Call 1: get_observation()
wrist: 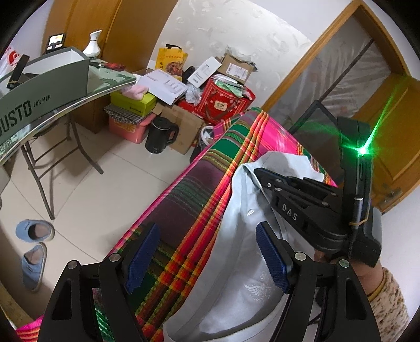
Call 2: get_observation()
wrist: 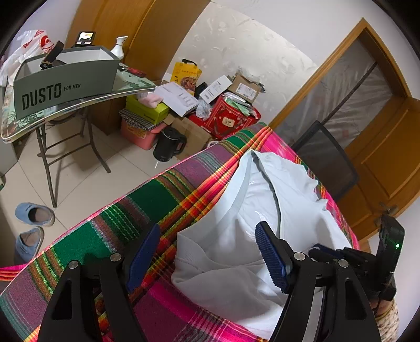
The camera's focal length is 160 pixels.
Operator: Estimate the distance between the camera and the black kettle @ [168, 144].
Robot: 103 cm.
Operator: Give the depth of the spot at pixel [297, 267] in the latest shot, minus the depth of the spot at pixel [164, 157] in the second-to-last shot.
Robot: -99 cm.
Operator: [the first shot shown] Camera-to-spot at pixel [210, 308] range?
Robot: 9 cm.
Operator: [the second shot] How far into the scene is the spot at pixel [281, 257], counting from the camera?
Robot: 7 cm.
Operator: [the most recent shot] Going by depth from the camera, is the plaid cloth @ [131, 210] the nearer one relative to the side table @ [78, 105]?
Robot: Yes.
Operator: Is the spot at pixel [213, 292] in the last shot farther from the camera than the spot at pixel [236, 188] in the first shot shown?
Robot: No.
